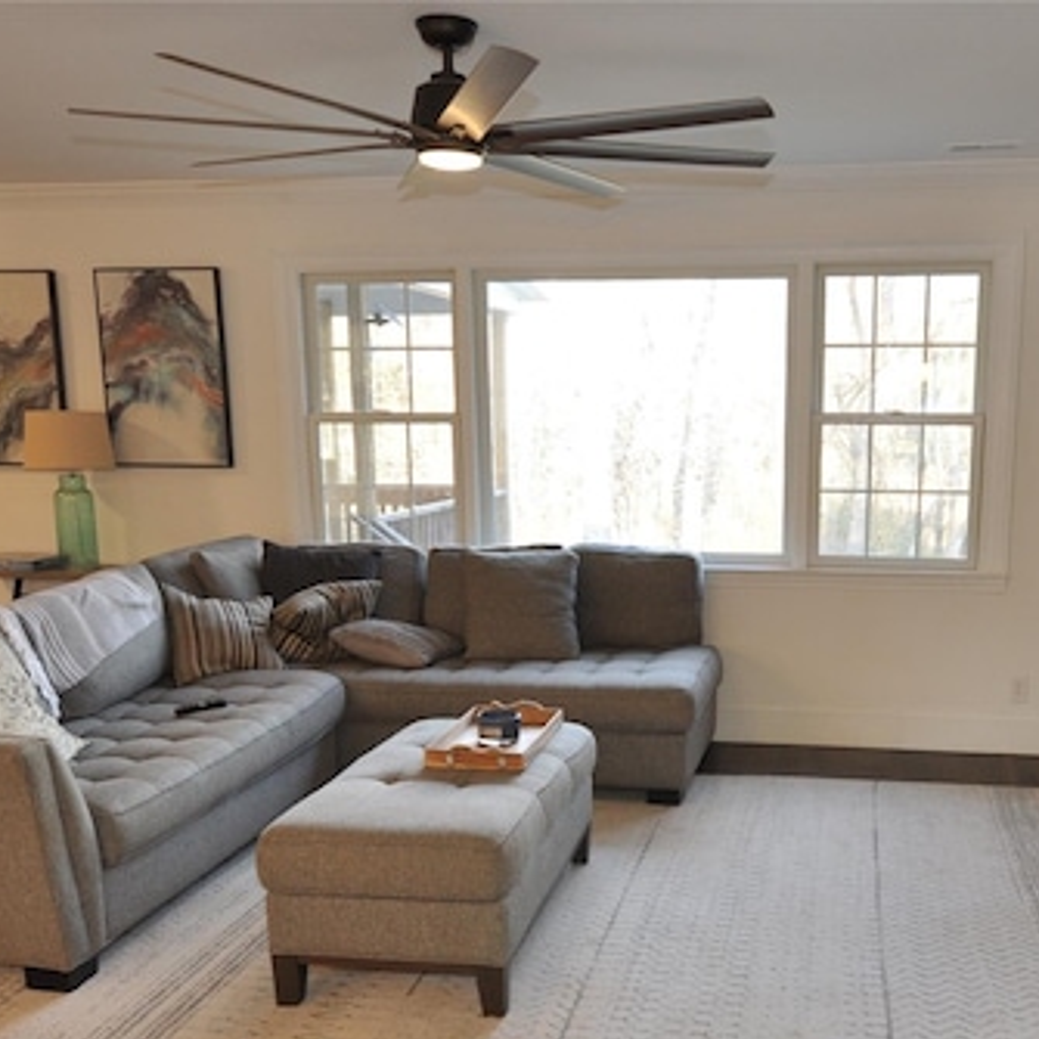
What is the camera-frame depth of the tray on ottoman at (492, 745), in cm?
328.1
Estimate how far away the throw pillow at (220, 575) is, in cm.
487.9
